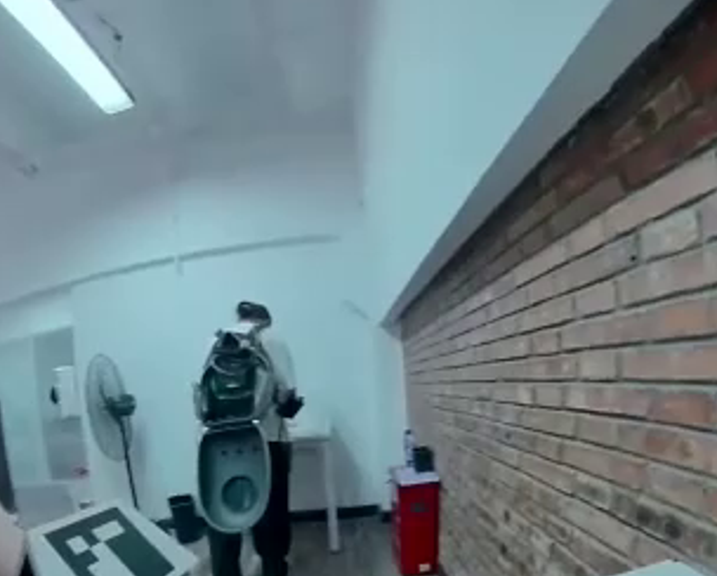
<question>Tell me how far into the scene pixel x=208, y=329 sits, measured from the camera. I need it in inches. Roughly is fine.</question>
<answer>94 in</answer>
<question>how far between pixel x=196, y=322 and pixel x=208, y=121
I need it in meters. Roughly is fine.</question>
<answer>1.55 m</answer>
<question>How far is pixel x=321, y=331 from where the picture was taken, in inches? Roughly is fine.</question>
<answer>95 in</answer>
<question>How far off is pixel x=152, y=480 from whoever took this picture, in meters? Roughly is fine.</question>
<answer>2.07 m</answer>
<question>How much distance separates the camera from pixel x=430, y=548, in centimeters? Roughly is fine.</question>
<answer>136 cm</answer>
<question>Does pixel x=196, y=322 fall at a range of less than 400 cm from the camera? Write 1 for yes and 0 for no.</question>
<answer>1</answer>
